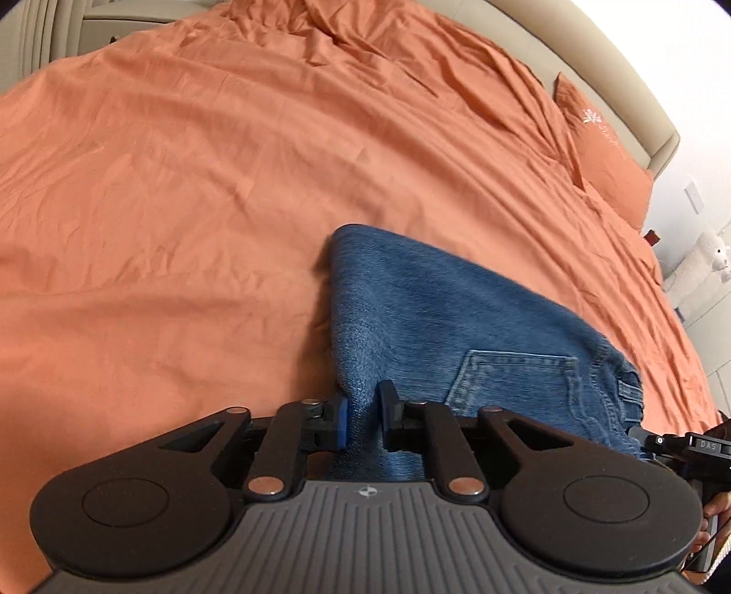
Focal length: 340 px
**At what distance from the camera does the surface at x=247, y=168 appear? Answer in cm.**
20.9 cm

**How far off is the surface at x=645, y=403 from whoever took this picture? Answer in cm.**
35.4 cm

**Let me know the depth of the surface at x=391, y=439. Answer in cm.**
10.1 cm

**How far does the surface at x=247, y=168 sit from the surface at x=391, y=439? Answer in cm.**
19.4 cm

